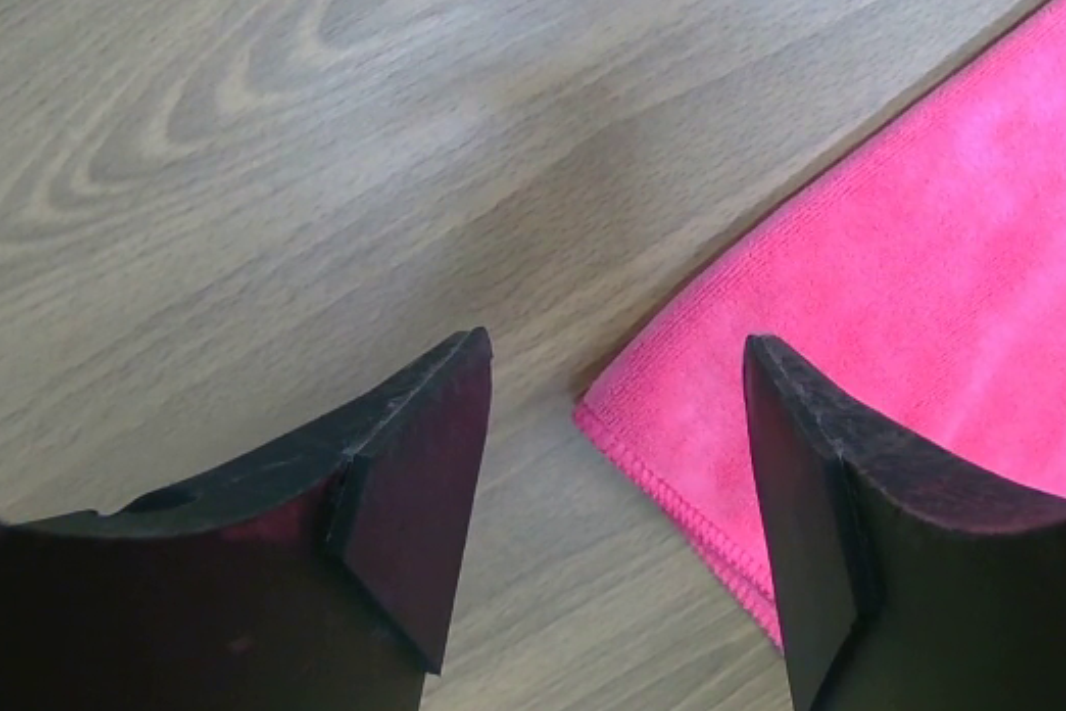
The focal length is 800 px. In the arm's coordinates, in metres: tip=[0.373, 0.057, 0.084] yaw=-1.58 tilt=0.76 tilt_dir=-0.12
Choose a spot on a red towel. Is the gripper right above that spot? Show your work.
Red towel: at (1042, 270)
Where the gripper would land: (599, 286)
Offset right in the picture ≈ 0.128 m
Offset up in the picture ≈ 0.002 m
Picture right, in the arm's axes = (cos(yaw), sin(yaw)) = (cos(-1.58), sin(-1.58)) = (-0.009, -1.000)
Picture up, in the arm's axes = (-sin(yaw), cos(yaw)) = (1.000, -0.009)
Move = offset right · picture right + offset up · picture up = 0.128 · (-0.009, -1.000) + 0.002 · (1.000, -0.009) = (0.001, -0.128) m
Goal = tip + move = (0.373, 0.057) + (0.001, -0.128) = (0.374, -0.071) m
Distance to move = √(0.001² + (-0.128)²) = 0.128 m
Lined up (within 0.02 m)? 0.128 ≥ 0.02, so no
